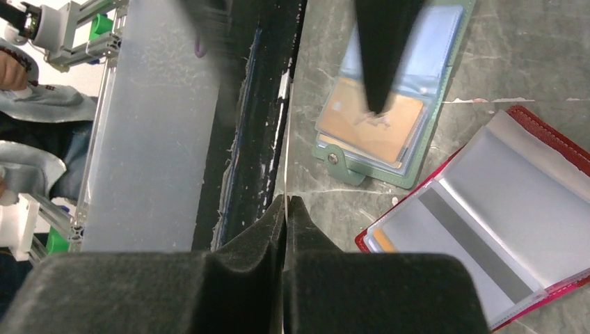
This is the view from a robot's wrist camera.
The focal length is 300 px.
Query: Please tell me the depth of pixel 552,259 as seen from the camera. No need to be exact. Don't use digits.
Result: seventeen centimetres
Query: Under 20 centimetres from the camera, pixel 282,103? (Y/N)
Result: N
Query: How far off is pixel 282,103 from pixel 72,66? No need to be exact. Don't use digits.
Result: eighty-three centimetres
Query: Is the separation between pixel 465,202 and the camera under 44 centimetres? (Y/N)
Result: Y
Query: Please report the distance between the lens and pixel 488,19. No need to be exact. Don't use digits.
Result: twenty-three centimetres
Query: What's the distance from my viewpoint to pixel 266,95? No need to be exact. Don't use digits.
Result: thirty-six centimetres
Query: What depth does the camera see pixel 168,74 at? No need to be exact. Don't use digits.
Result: fifty centimetres
